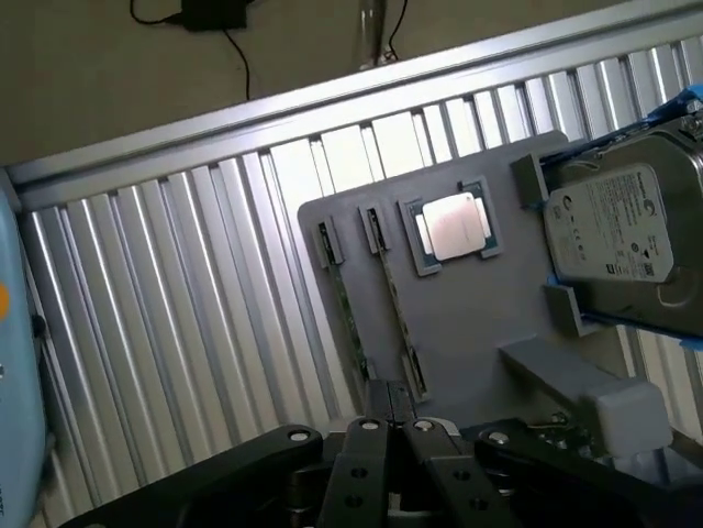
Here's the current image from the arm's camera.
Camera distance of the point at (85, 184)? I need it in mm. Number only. 329
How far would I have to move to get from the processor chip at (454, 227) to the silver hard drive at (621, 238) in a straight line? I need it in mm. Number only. 105
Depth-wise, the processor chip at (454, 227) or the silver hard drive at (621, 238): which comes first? silver hard drive
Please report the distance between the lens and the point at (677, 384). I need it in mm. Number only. 333
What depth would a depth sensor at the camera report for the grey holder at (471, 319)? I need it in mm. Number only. 321
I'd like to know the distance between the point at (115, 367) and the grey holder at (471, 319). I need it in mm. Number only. 276
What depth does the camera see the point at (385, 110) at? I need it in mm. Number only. 326
